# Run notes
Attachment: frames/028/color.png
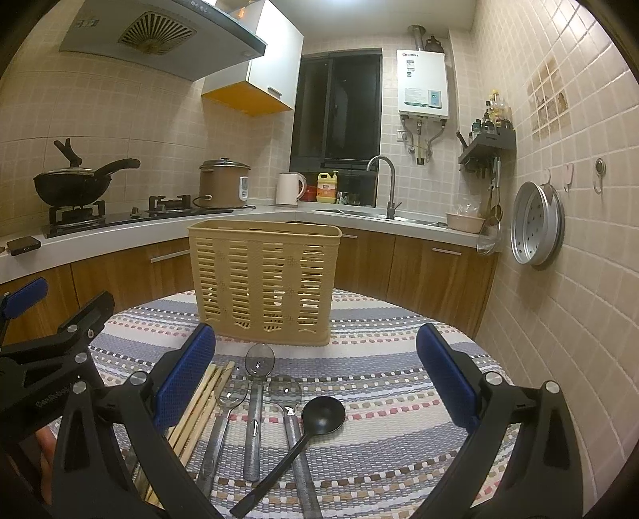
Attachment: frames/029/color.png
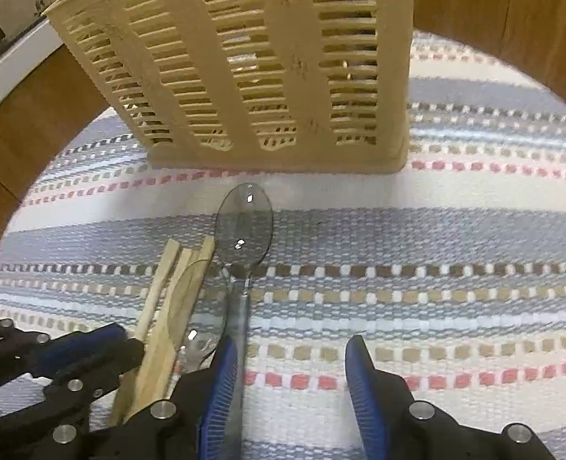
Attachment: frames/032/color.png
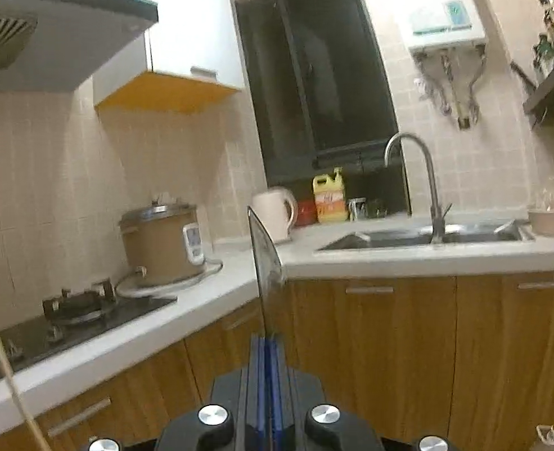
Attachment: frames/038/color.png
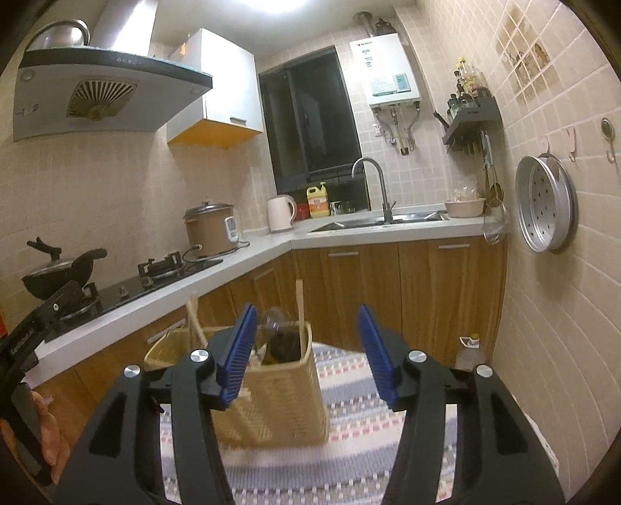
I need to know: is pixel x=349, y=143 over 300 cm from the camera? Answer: nope
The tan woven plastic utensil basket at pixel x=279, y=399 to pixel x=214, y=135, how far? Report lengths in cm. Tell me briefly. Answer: Around 145.4 cm, point to point.
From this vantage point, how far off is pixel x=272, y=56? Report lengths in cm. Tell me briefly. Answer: Somewhere near 148.9 cm.
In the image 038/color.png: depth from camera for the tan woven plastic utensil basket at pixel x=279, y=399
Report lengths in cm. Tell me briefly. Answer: Looks like 19.2 cm.
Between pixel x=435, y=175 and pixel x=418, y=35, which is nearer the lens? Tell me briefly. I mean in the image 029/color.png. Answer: Pixel x=435, y=175 is nearer.
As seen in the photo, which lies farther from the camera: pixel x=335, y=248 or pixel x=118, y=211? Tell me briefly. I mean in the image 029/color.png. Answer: Pixel x=118, y=211 lies farther out.
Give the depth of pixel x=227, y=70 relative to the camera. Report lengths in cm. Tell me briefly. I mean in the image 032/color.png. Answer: I'd say 132.5 cm.
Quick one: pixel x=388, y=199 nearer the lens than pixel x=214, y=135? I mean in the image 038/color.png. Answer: nope
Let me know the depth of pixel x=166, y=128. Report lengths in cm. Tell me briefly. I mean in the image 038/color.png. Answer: It's 108.1 cm away.
